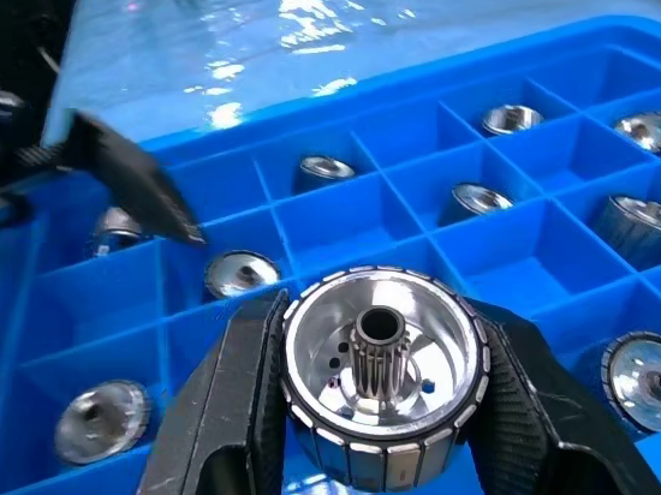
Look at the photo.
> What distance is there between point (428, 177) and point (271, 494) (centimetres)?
~18.8 cm.
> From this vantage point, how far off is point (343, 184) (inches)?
~8.6 in.
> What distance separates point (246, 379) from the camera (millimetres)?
~66 mm.
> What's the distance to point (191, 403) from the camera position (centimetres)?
~6.3 cm.
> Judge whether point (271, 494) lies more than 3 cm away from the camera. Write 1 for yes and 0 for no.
1
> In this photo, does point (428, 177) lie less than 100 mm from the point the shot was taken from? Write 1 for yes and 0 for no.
0
